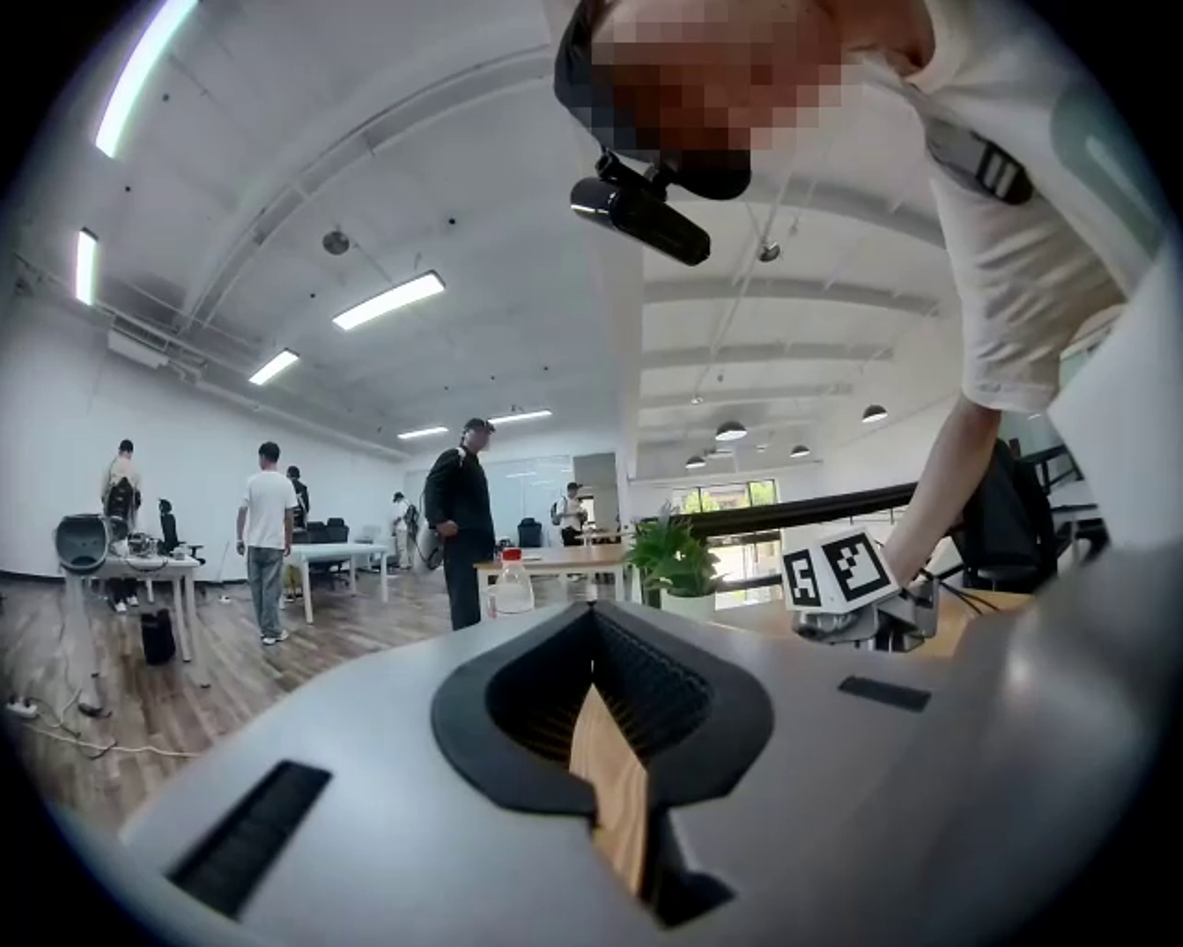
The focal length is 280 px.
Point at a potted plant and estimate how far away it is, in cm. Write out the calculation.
Pixel: (675, 553)
Edges: (650, 590), (703, 545)
Apparent size = √((703 - 650)² + (590 - 545)²) = 70 px
True size ≈ 14.5 cm
Depth = focal length · true size / apparent size = 280 · 14.5 / 70 = 58.0 cm
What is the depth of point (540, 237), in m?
2.274
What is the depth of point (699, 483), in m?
6.621
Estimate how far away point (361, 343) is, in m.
3.213
